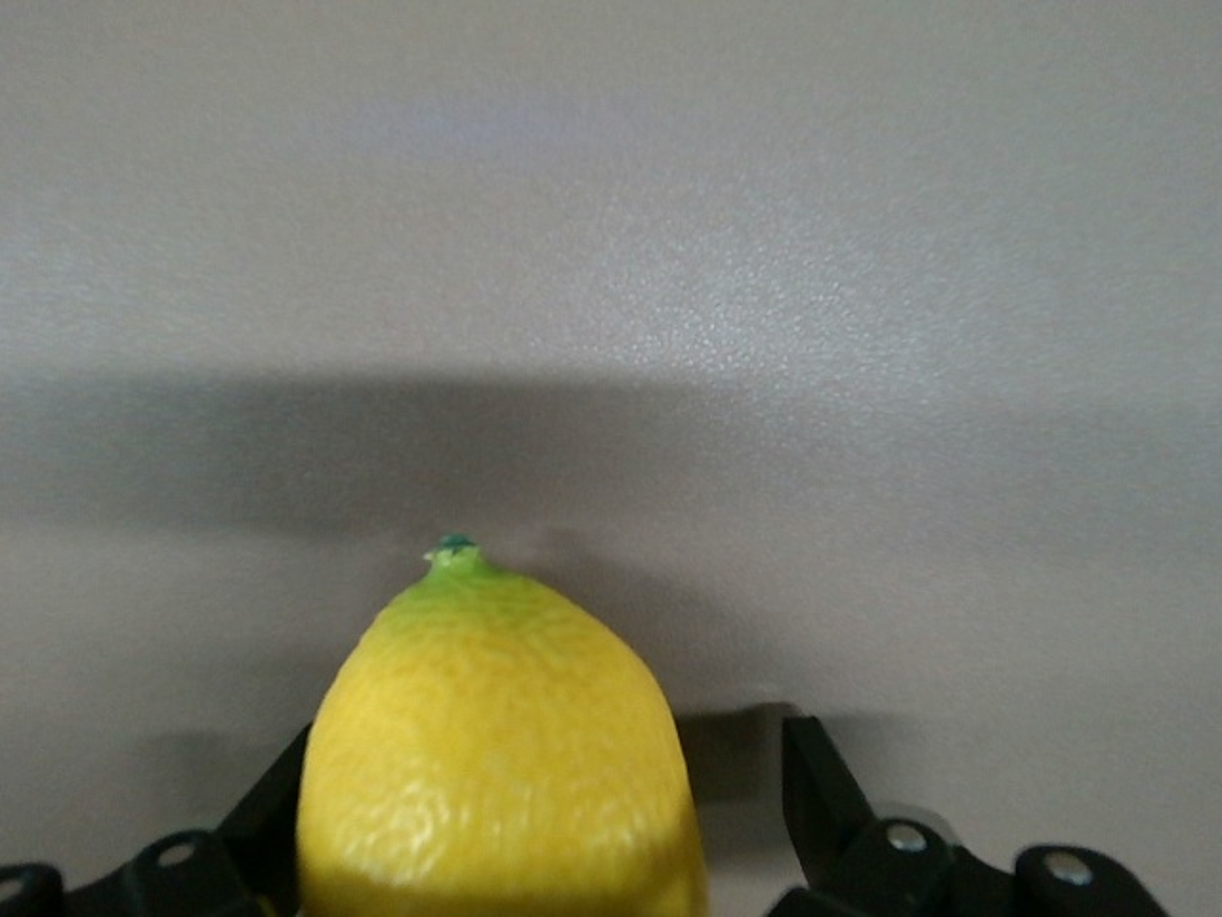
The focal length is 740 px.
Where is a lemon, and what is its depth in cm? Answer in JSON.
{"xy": [493, 772], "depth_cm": 9.6}
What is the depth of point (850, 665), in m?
0.15
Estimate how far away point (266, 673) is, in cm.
14.6
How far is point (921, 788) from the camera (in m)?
0.15
